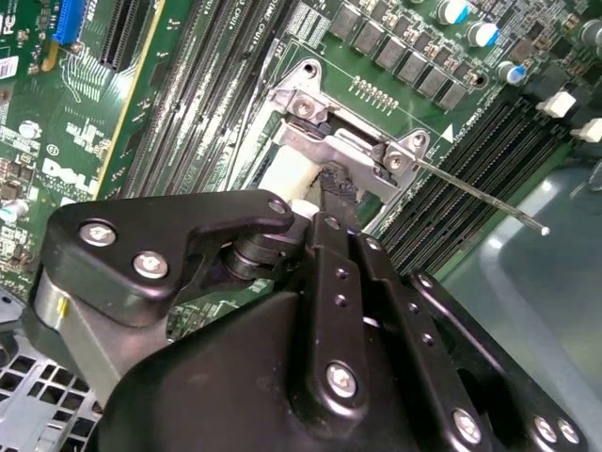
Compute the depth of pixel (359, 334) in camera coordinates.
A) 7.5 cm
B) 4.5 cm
A
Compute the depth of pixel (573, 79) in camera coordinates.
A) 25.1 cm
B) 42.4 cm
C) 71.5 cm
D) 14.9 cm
D
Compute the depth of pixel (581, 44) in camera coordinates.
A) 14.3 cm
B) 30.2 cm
A
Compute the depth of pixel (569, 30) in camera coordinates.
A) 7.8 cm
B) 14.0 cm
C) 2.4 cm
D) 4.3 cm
B
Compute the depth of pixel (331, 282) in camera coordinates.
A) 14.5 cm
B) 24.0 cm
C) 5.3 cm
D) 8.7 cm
D
